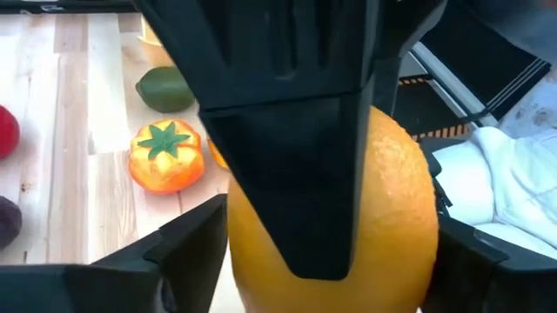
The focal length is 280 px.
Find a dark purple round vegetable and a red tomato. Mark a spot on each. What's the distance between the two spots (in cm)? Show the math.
Dark purple round vegetable: at (10, 212), depth ≈ 24.3 cm
Red tomato: at (9, 122), depth ≈ 28.4 cm
Difference across the image ≈ 9.4 cm
Depth difference = 28.4 - 24.3 = 4.1 cm
Distance = sqrt(difference across the image^2 + depth difference^2) = sqrt(9.4^2 + 4.1^2) = 10.3 cm
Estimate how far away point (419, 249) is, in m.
0.07
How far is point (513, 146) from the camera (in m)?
0.56
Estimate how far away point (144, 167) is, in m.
0.27
